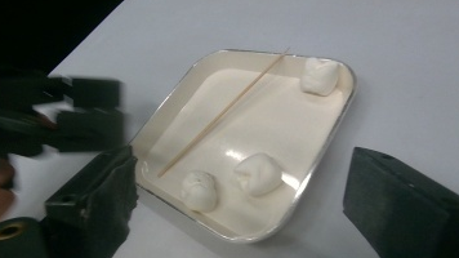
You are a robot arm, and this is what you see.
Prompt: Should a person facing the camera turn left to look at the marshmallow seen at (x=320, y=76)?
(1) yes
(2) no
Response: 1

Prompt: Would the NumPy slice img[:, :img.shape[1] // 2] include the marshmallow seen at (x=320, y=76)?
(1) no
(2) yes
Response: 1

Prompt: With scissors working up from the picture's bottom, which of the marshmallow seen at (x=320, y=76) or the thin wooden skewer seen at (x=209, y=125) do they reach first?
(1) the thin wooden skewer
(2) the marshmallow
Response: 1

